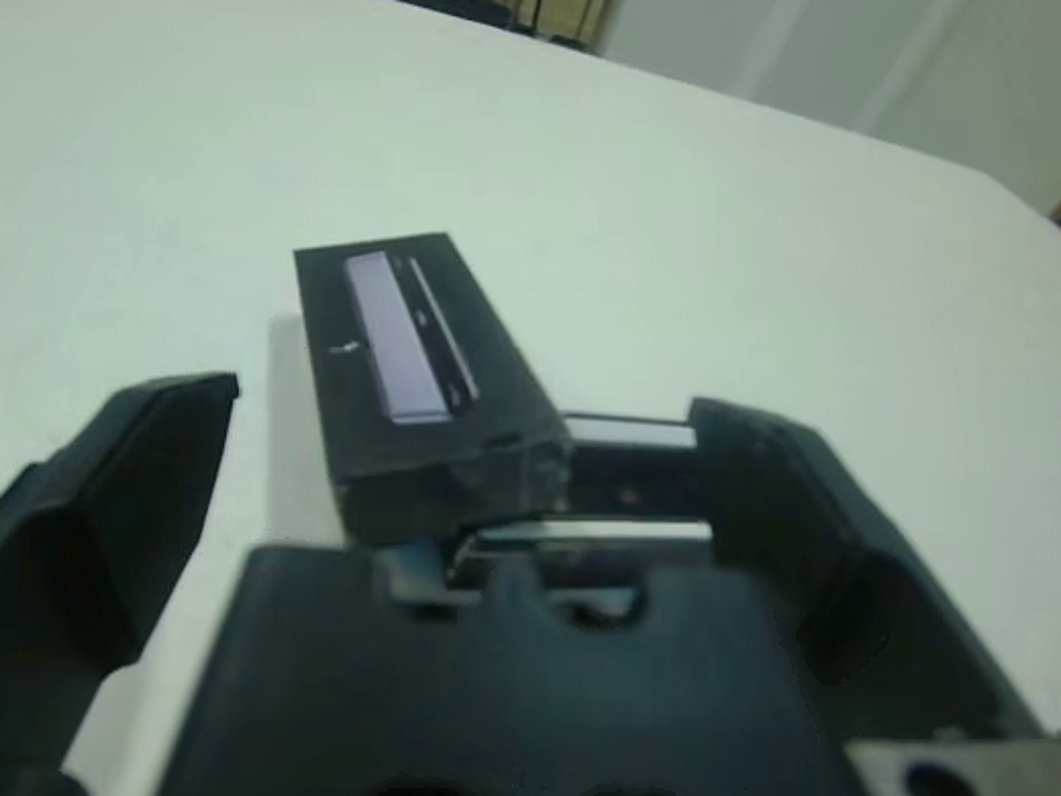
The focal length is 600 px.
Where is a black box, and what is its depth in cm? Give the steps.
Pixel: (445, 433)
Endpoints: (319, 402), (529, 368)
Apparent size = √((529 − 319)² + (402 − 368)²) = 213 px
True size ≈ 5.3 cm
Distance = focal length × true size / apparent size = 600 × 5.3 / 213 = 14.9 cm
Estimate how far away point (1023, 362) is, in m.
0.364
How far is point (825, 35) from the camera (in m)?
2.376
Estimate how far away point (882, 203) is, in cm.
51.0
